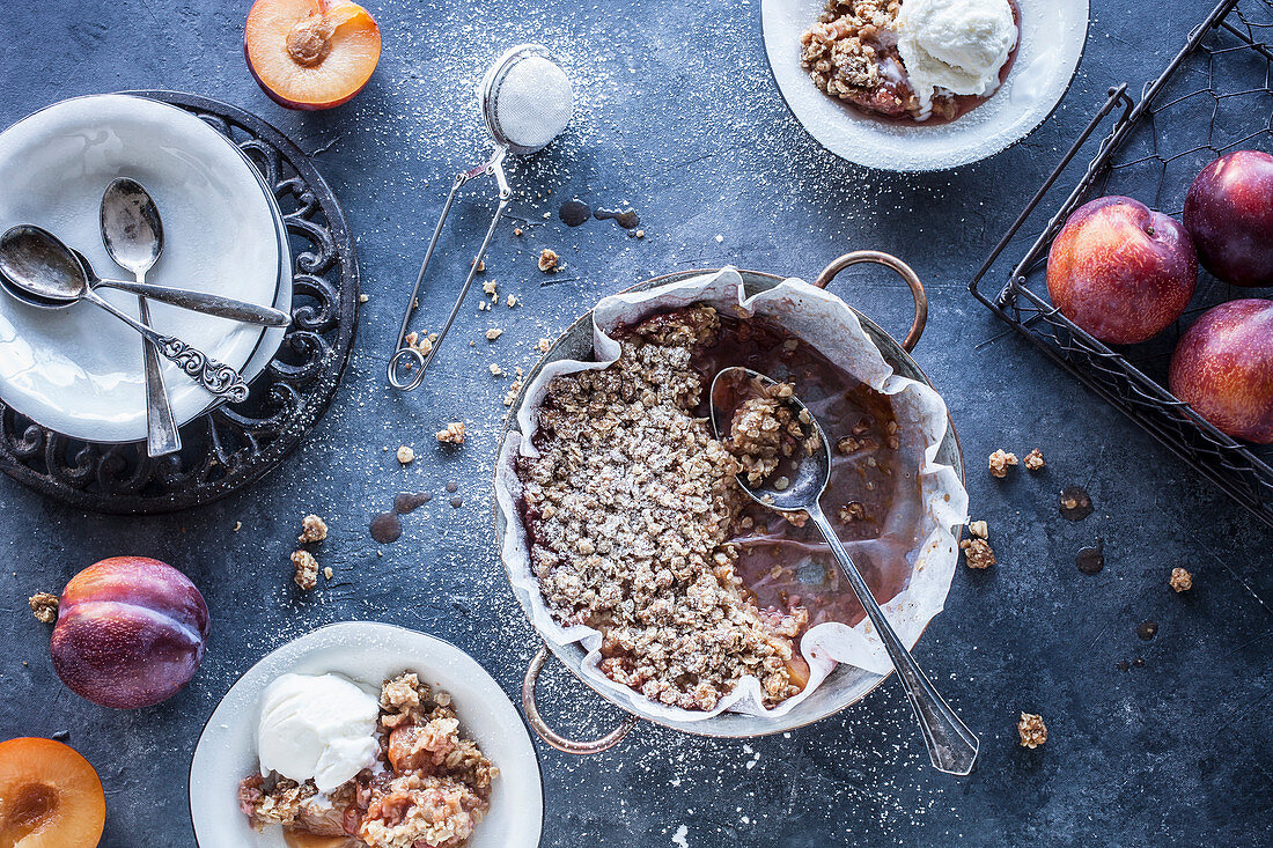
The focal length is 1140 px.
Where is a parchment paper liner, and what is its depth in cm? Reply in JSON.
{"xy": [851, 355], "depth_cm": 51.4}
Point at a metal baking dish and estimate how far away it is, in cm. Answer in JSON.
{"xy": [843, 675], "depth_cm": 50.3}
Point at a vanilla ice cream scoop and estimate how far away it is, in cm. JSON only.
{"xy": [317, 730], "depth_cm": 49.5}
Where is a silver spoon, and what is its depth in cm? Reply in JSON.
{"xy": [806, 496], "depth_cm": 51.3}
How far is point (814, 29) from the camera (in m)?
0.528
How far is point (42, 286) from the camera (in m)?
0.506
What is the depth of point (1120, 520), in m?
0.544
